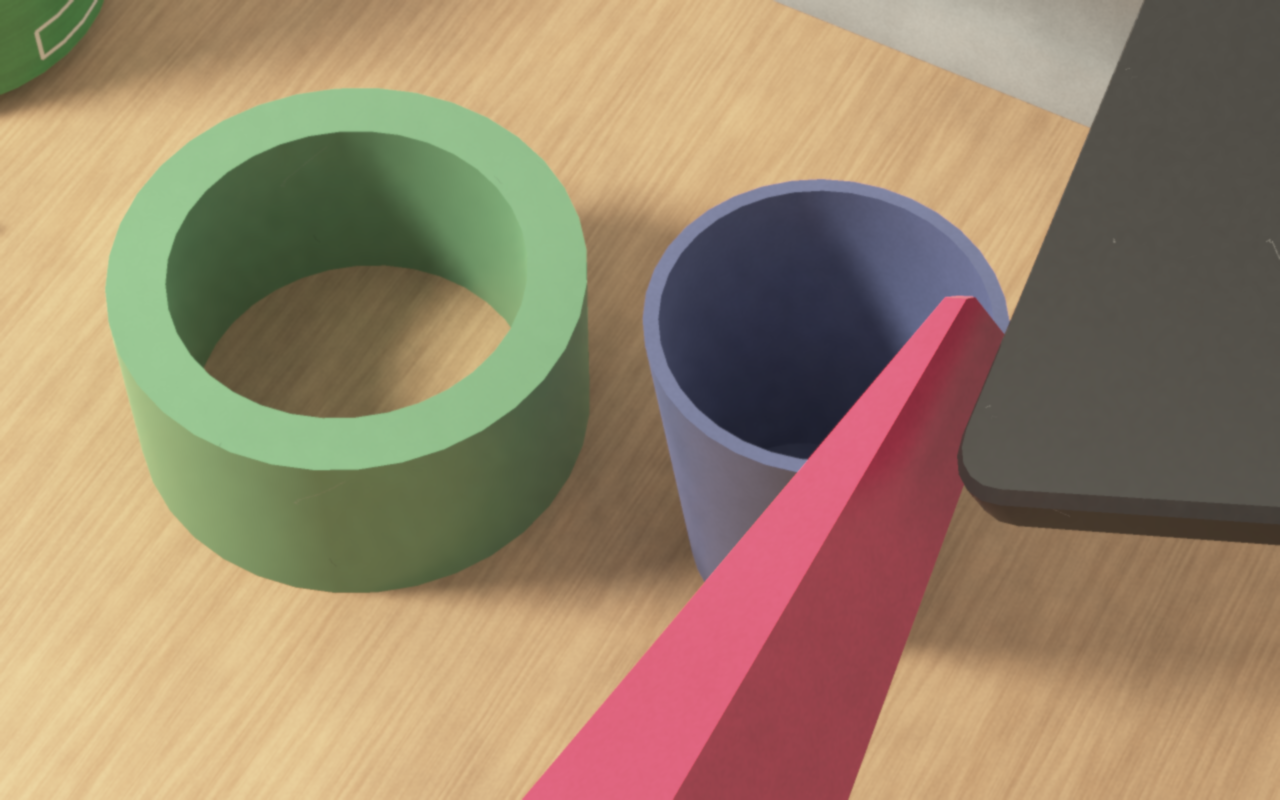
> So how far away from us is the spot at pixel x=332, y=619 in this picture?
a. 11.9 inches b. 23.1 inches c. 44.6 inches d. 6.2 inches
b. 23.1 inches
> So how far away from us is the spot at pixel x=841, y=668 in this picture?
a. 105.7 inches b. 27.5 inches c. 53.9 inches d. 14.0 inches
d. 14.0 inches
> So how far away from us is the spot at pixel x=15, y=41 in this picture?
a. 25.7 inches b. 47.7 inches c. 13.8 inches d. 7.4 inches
a. 25.7 inches
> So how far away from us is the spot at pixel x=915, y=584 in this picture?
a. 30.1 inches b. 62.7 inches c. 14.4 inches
c. 14.4 inches
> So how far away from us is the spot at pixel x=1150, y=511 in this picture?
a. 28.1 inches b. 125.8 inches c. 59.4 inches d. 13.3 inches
d. 13.3 inches
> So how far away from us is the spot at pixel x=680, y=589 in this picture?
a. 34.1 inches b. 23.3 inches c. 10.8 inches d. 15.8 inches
b. 23.3 inches
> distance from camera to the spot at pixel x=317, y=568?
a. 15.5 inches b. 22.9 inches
b. 22.9 inches
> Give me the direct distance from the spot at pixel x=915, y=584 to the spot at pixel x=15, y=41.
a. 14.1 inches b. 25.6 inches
a. 14.1 inches
